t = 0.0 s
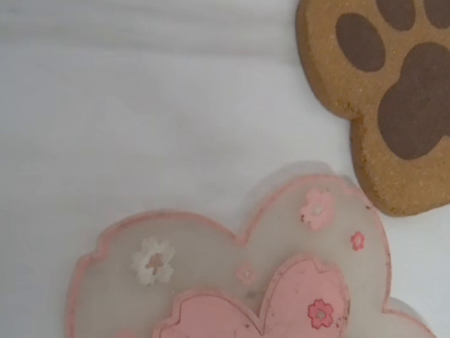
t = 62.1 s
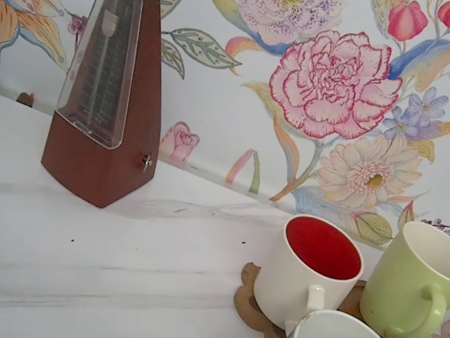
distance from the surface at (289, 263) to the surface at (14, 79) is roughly 46 centimetres
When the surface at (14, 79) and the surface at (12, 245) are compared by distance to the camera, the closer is the surface at (12, 245).
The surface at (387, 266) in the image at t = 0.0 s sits 17 centimetres from the camera.
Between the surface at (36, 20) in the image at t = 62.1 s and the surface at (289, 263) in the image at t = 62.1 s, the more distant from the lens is the surface at (36, 20) in the image at t = 62.1 s.
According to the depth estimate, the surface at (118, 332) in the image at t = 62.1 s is 34 centimetres from the camera.
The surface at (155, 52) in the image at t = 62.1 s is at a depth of 44 centimetres.
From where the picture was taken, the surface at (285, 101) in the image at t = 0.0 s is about 16 centimetres away.
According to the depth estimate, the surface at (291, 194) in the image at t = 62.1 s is 62 centimetres from the camera.
